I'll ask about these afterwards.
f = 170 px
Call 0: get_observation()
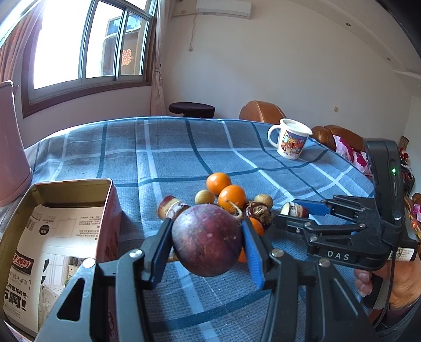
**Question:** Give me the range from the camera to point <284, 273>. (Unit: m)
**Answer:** About 0.058 m

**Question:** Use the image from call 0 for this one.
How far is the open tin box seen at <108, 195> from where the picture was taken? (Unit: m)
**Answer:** About 0.147 m

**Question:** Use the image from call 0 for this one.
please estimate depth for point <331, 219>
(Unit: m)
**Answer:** About 0.230 m

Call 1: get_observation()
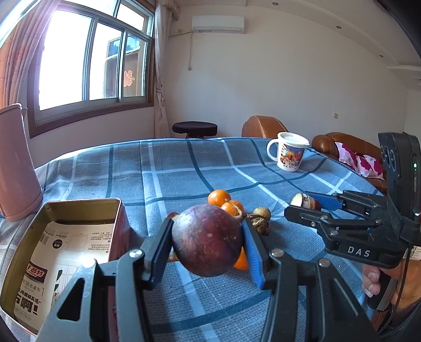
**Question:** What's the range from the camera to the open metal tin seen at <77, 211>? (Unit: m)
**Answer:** About 0.181 m

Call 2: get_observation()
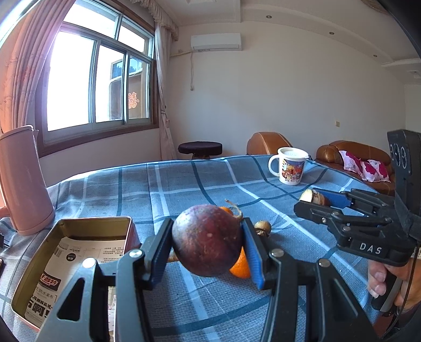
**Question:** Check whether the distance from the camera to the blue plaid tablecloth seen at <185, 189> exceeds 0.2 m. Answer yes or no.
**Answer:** Yes

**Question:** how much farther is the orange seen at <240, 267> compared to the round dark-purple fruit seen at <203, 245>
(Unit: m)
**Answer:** About 0.071 m

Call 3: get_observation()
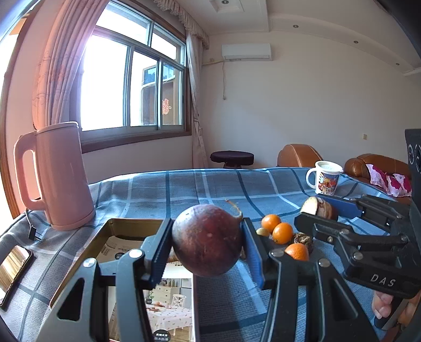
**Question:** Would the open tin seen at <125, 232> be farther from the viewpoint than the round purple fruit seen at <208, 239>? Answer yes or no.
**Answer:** Yes

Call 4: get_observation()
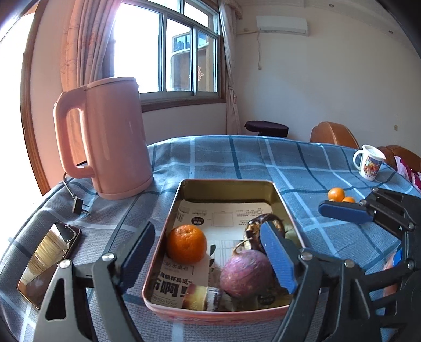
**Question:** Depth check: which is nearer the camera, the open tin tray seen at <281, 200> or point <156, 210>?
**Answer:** The open tin tray seen at <281, 200>

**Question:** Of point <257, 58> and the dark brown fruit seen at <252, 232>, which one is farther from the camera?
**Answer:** Point <257, 58>

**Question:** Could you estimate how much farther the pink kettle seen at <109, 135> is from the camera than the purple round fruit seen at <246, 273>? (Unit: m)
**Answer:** About 0.136 m

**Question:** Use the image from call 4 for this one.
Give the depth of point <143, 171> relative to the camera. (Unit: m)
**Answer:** About 0.316 m

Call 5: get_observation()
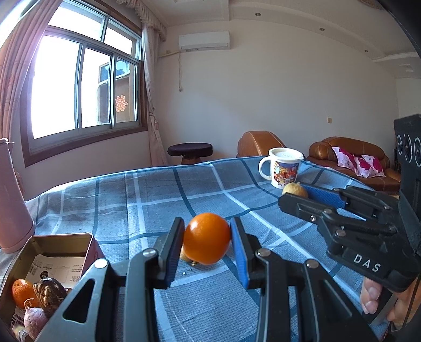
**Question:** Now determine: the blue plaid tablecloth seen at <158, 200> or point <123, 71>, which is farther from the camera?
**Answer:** Point <123, 71>

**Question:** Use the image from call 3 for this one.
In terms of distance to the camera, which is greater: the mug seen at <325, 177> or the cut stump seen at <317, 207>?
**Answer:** The mug

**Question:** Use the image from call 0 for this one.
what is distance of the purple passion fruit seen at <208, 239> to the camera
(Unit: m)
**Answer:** About 0.086 m

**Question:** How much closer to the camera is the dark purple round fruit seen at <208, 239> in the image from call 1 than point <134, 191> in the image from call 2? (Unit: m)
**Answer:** 0.279 m

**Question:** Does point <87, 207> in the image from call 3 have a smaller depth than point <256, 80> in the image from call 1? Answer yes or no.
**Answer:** Yes

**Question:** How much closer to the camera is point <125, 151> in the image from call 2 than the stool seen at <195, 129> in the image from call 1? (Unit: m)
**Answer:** 0.416 m

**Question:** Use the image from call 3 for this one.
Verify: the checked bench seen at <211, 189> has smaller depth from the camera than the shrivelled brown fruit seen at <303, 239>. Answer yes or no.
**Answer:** No

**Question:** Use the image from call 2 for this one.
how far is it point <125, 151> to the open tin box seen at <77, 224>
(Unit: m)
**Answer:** About 1.602 m

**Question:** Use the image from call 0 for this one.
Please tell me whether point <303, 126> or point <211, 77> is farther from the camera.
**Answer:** Point <211, 77>

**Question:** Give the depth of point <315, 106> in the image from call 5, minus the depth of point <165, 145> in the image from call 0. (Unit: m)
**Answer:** 1.800 m

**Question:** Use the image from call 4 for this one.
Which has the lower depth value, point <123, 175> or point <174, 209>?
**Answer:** Point <174, 209>

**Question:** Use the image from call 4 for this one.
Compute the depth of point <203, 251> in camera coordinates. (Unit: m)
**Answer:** About 0.160 m

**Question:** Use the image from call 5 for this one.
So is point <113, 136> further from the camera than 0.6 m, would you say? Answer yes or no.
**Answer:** Yes

